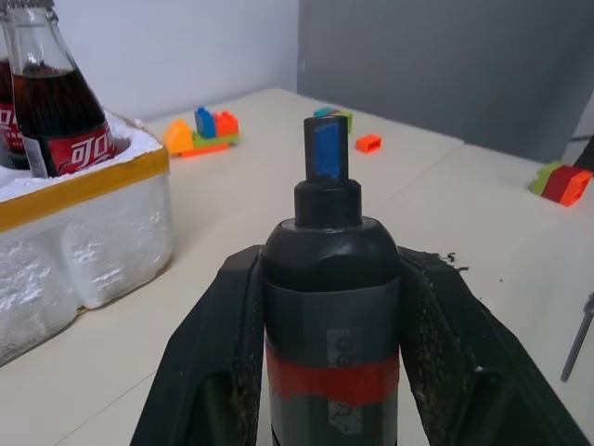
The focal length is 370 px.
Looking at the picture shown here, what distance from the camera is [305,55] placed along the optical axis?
763 millimetres

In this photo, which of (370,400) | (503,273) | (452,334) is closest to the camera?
(452,334)

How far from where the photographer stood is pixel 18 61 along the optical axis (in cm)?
18.9

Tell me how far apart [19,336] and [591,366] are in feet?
1.116

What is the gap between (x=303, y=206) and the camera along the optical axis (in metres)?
0.082

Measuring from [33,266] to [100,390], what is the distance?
8.0 centimetres

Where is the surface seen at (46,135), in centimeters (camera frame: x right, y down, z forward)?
(-14.0, -5.0, 20.1)

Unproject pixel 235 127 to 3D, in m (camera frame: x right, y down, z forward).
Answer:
(-0.082, -0.128, 0.482)

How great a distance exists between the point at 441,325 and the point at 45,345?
25.2cm

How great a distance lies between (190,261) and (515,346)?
265mm

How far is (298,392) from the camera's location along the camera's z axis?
85 mm

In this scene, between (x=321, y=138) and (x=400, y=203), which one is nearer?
(x=321, y=138)

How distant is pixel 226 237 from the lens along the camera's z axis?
1.055 ft

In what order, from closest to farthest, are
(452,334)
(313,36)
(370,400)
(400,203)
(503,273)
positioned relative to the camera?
(452,334)
(370,400)
(503,273)
(400,203)
(313,36)

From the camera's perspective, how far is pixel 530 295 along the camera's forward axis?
0.267 meters

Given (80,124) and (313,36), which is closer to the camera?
(80,124)

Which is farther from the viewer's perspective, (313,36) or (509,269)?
(313,36)

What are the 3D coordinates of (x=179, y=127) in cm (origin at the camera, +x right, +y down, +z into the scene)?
(-14.5, -12.0, 45.0)

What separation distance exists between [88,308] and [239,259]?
0.214 metres

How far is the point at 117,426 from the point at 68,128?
0.541 feet

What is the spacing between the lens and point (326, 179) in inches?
2.99

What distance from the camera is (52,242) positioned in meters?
0.204

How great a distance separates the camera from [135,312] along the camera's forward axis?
0.827 feet
